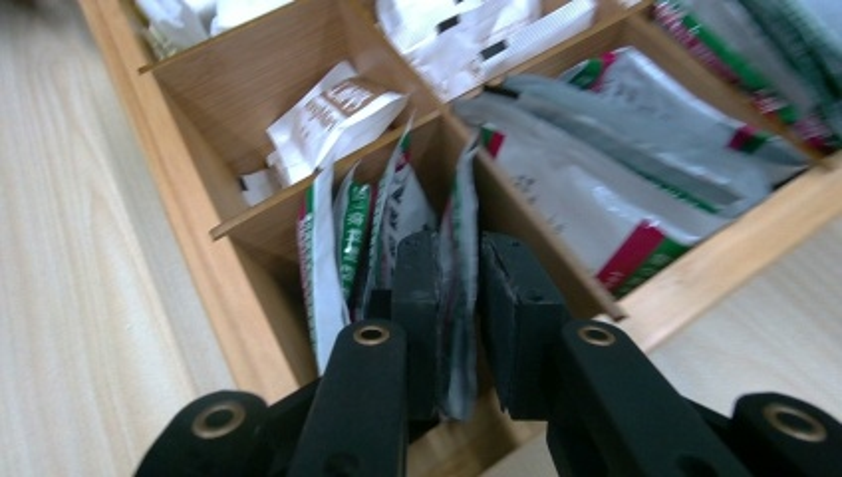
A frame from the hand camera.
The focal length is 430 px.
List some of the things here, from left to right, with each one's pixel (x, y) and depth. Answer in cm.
1. wooden compartment box: [201, 114], 15.9 cm
2. white paper packet: [259, 185], 19.2 cm
3. white paper packet: [342, 114], 14.4 cm
4. white paper packet: [622, 227], 11.4 cm

